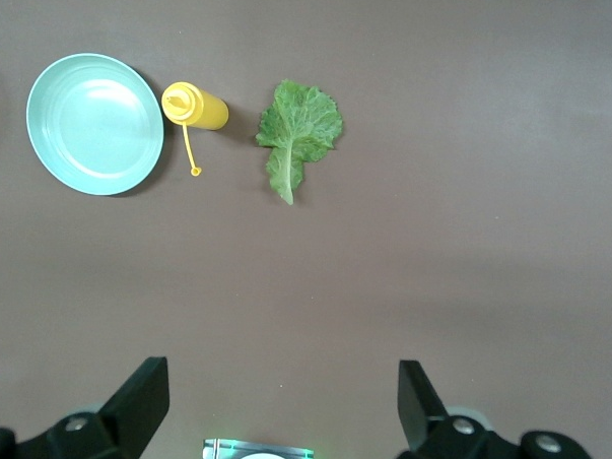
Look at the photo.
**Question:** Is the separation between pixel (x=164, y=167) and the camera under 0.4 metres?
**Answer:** no

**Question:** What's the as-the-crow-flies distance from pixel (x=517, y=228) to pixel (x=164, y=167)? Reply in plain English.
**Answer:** Taking depth into account, pixel (x=517, y=228) and pixel (x=164, y=167) are 0.556 metres apart.

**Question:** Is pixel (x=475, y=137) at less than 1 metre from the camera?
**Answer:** yes

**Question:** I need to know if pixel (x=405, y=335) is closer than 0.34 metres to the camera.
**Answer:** no

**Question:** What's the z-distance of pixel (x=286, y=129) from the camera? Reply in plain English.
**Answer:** Seen from the camera, pixel (x=286, y=129) lies at a depth of 0.567 metres.

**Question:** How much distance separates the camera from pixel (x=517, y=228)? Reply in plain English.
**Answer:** Pixel (x=517, y=228) lies at roughly 0.607 metres from the camera.

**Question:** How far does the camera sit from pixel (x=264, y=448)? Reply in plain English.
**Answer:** The camera sees pixel (x=264, y=448) at a depth of 0.704 metres.

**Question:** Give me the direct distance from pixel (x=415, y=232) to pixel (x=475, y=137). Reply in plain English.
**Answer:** The distance separating pixel (x=415, y=232) and pixel (x=475, y=137) is roughly 0.167 metres.

